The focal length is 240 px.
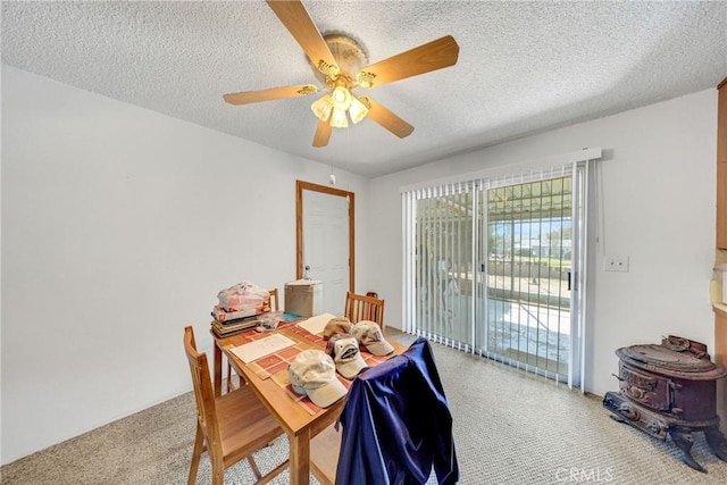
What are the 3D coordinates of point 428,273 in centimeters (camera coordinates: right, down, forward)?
(86, 40, 316)

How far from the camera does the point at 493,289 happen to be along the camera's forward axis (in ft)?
8.54

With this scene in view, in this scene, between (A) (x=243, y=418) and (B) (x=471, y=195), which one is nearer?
(A) (x=243, y=418)

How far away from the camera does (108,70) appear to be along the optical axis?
4.95 feet

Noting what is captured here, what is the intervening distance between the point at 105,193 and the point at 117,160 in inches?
10.5

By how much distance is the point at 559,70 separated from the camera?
148 centimetres

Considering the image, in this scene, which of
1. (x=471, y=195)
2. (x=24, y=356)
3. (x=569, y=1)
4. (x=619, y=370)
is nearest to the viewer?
(x=569, y=1)

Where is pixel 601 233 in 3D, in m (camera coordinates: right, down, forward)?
(2.01, -0.08, 2.04)

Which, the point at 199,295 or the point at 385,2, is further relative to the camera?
the point at 199,295

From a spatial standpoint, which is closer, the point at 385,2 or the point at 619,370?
the point at 385,2

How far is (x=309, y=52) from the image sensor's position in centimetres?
106

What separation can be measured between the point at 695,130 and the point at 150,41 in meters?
3.49

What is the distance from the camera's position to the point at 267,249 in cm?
268

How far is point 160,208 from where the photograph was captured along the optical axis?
2010mm

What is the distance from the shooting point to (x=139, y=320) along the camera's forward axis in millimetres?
1907

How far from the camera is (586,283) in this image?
2.09m

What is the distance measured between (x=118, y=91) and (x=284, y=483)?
276 centimetres

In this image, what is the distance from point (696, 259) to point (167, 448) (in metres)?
3.81

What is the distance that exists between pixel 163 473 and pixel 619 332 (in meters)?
3.35

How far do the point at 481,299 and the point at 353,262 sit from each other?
179cm

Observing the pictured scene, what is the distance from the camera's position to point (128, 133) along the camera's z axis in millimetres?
1861

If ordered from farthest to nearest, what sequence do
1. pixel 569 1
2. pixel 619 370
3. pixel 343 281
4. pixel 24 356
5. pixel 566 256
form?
pixel 343 281 → pixel 566 256 → pixel 619 370 → pixel 24 356 → pixel 569 1

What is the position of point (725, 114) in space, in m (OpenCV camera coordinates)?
(2.32, -0.82, 1.54)
